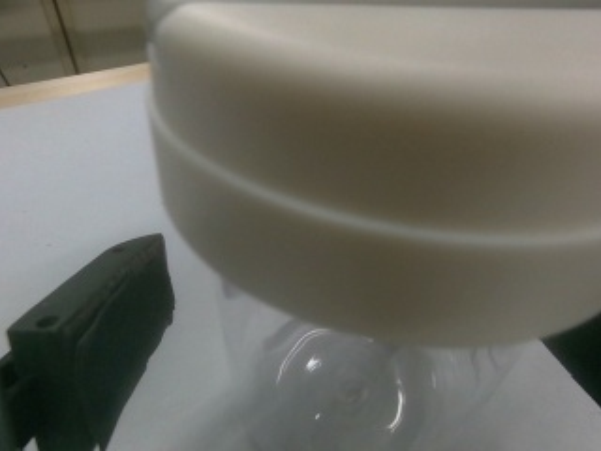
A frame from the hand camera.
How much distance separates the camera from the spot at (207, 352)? Approximately 145 millimeters
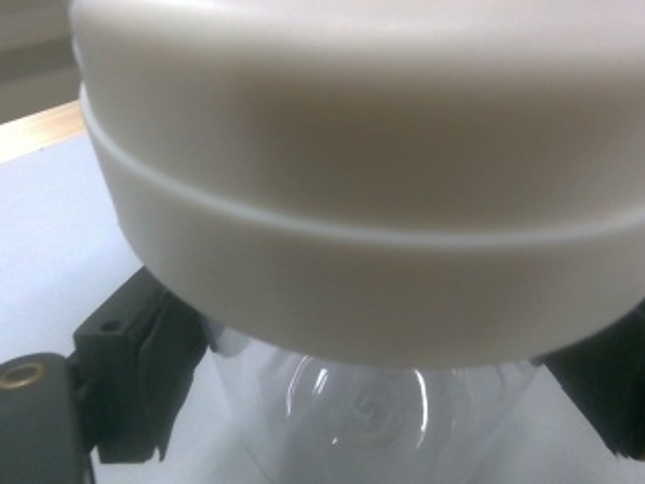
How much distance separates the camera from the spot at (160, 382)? Approximately 71 millimeters
